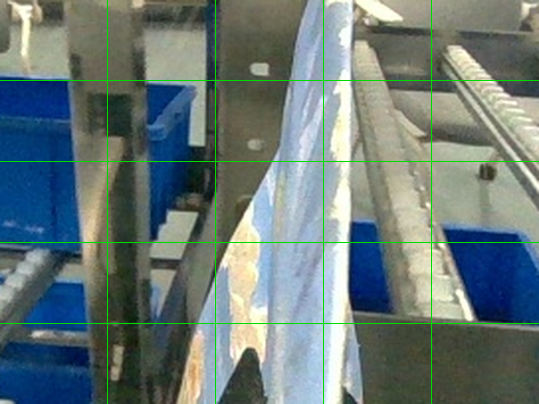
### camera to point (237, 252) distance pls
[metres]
0.143 meters

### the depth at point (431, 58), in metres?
1.225 meters

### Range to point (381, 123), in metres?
0.857 meters

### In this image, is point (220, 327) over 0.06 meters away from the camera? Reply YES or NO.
YES

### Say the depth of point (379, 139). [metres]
0.808 meters

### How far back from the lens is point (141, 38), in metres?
0.460 meters

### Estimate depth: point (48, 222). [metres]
0.985 meters

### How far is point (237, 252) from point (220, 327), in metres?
0.014 meters

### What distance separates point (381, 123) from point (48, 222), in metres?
0.429 meters

